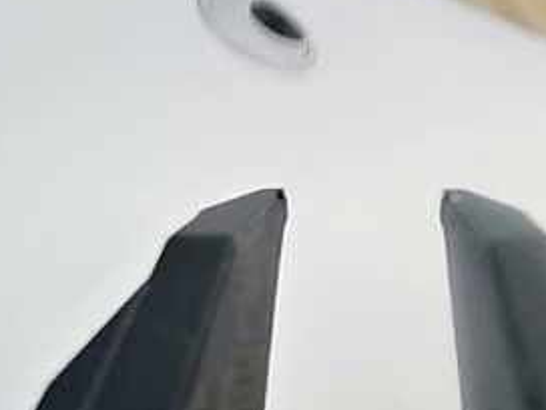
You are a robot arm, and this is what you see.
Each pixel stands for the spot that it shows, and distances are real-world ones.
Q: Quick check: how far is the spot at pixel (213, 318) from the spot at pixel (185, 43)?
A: 20.7 cm.
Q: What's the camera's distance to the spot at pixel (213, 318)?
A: 6.8 cm.
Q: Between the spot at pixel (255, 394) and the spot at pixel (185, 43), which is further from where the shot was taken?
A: The spot at pixel (185, 43).
